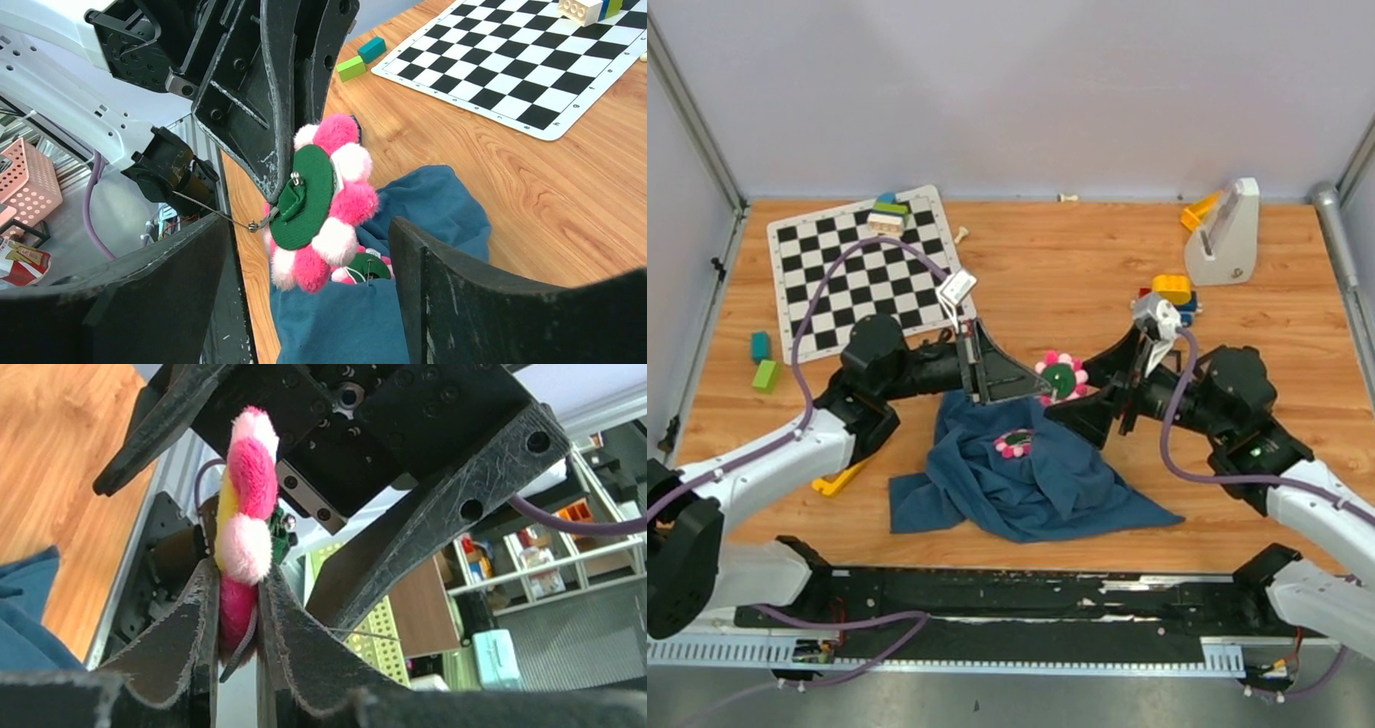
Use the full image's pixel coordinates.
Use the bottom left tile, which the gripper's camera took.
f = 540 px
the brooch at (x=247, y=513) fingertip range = 3.1 centimeters
